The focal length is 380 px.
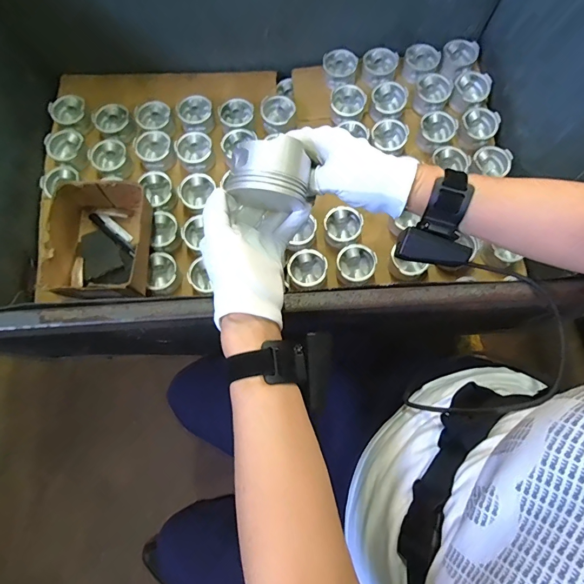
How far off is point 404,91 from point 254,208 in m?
0.631

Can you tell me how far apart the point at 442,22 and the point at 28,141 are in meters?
0.949

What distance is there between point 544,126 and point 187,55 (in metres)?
0.794

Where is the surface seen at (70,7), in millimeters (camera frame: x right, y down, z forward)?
(-440, -566, 764)

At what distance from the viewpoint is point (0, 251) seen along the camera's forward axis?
2.381ft

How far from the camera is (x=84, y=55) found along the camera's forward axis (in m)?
0.856

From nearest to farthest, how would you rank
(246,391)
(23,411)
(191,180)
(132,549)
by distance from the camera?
(246,391)
(191,180)
(132,549)
(23,411)

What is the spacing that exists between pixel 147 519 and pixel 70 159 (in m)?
0.875

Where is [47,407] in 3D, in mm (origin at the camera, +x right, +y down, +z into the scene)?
(-720, 342, 1133)

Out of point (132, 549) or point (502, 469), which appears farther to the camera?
point (132, 549)

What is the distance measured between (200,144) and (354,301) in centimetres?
63.0

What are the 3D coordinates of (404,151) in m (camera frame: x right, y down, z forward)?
(0.250, -0.312, 0.852)

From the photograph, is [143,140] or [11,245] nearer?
[11,245]

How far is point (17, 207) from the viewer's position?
0.799 m

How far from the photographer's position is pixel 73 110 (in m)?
0.873

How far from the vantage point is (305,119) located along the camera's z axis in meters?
0.891

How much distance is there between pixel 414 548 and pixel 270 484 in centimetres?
12.7

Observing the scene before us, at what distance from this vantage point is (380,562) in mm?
321

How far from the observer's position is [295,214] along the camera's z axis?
1.327ft

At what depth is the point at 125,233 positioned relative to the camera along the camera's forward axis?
0.776m

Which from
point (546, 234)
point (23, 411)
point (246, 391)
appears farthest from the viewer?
point (23, 411)

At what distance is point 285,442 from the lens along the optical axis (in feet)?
0.954
